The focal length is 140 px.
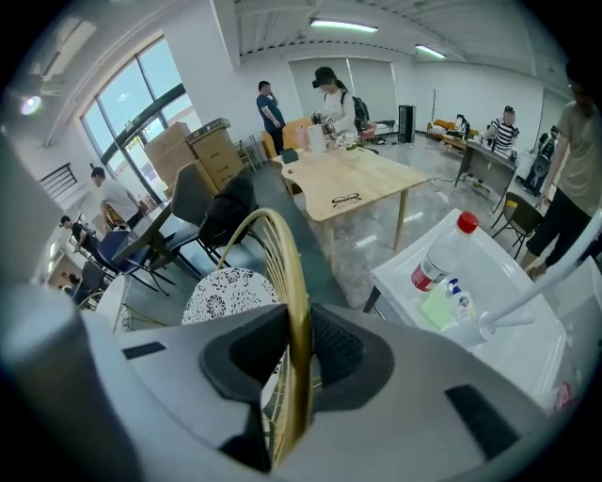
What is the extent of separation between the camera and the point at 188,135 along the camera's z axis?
157.6 cm

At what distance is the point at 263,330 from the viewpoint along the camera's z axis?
0.247 ft

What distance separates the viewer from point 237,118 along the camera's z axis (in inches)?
94.34

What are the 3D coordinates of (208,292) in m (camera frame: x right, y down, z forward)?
(-0.293, 0.165, 0.391)

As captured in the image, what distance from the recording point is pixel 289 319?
96 mm

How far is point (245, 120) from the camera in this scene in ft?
8.190

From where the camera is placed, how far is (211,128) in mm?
1658

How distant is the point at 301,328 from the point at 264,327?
31mm

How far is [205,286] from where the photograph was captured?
40.0cm

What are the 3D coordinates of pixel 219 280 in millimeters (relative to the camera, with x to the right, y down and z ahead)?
(-258, 127, 410)

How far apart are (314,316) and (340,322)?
0.077 ft

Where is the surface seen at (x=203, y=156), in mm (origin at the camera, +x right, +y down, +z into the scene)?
(-1610, -1389, 1891)

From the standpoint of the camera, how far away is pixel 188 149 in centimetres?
169.3

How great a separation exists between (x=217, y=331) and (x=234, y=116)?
12.618ft

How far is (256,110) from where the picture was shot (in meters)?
2.439

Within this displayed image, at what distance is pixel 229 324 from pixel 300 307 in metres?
0.050
